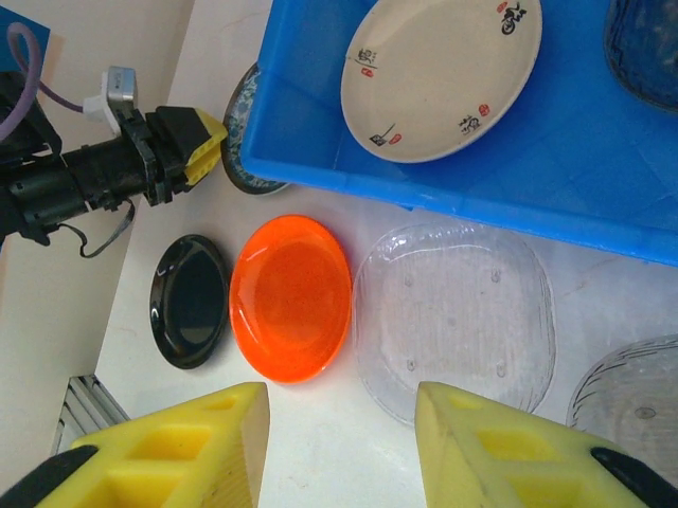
If every pixel's x were replaced by width minus x, which side would the dark translucent plate at [648, 42] land on, left or right? left
Sliding the blue plastic bin at [592, 158] straight sideways out of the frame, which way is the longer trip, right or left? left
On which side should I place a label so it stays clear of the dark translucent plate at [648, 42], left or right? left
Which half of the picture (left or right) would you mask so that the part of the blue plastic bin at [592, 158] disappears? right
